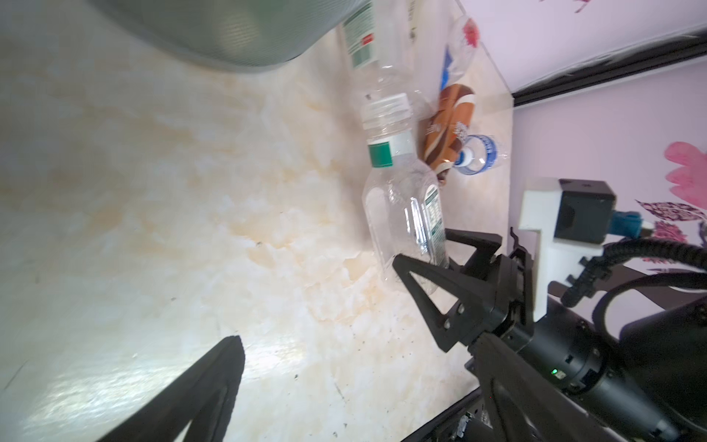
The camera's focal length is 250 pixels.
the white cap forward separation from the jaw tips along the gripper's axis: 6.2 inches
the white cap sideways correction: right by 1.1 inches
Own-frame vertical end effector shift toward the white cap: up
